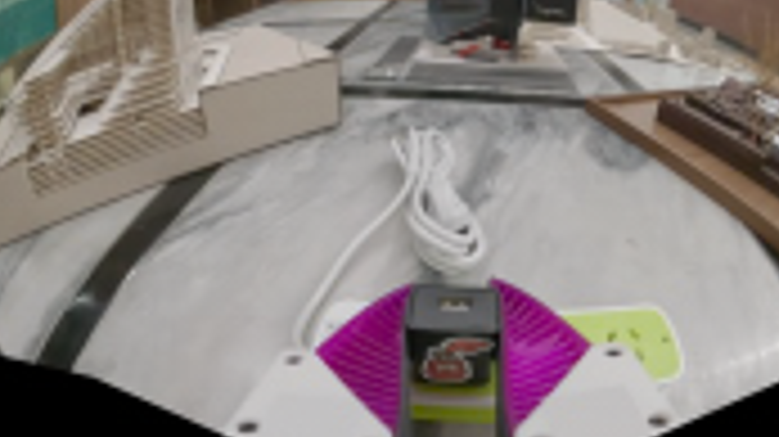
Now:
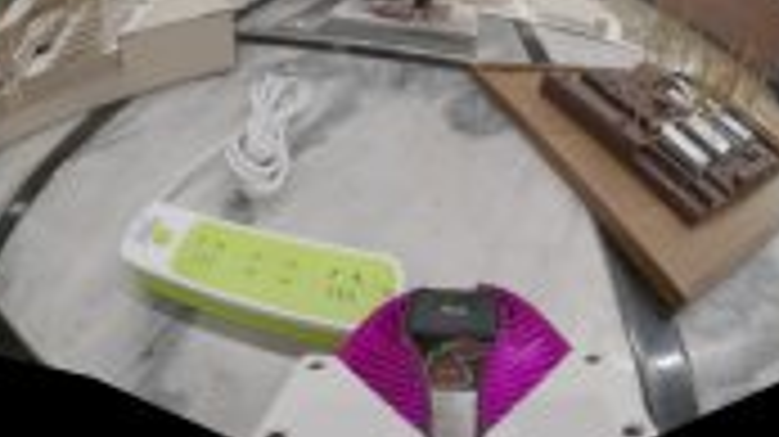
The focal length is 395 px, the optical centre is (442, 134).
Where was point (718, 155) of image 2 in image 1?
out of view
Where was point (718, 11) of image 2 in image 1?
[736, 14]
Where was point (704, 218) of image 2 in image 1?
out of view
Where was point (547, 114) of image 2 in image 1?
[676, 140]
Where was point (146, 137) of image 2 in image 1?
[261, 212]
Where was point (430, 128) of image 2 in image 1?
[584, 169]
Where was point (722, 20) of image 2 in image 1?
[741, 23]
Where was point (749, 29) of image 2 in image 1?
[768, 27]
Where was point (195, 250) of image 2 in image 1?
hidden
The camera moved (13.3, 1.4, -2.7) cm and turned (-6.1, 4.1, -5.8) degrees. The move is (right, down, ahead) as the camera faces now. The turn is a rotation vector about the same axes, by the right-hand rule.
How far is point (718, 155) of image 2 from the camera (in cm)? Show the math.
Same point in image 1: out of view, so can't triangulate
Depth by eye ≈ 41.6 cm
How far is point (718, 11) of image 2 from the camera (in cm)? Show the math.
Same point in image 1: (736, 14)
Lens distortion: too large to triangulate
Depth by eye ≈ 453.5 cm
